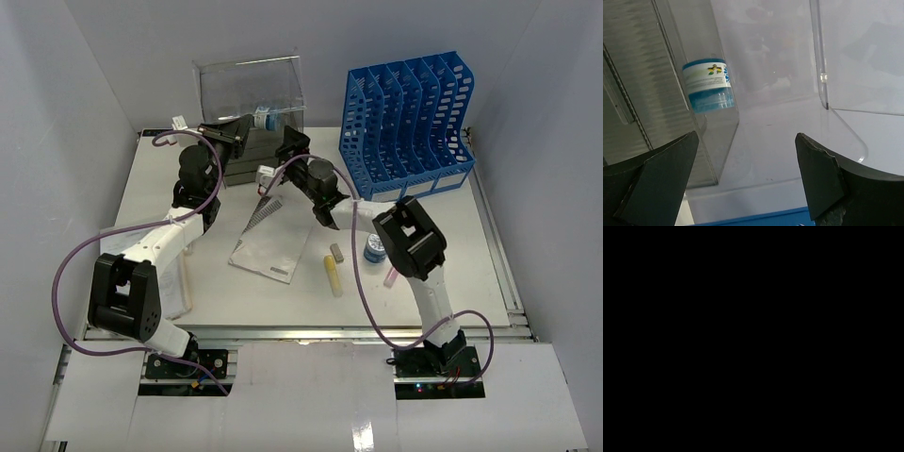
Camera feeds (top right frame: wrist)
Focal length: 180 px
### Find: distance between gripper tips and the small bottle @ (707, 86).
4.6 inches

